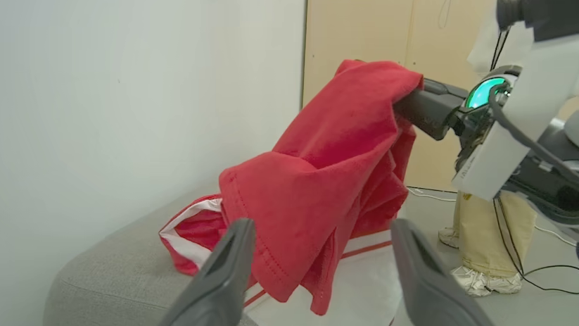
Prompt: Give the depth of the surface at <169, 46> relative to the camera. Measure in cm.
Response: 105.5 cm

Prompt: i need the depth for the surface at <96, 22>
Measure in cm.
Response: 84.3 cm

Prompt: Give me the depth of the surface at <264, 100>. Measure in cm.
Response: 164.5 cm

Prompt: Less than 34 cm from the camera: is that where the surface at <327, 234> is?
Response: yes

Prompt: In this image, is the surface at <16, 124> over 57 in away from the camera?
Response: no

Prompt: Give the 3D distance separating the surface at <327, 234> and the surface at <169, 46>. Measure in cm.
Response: 98.8 cm

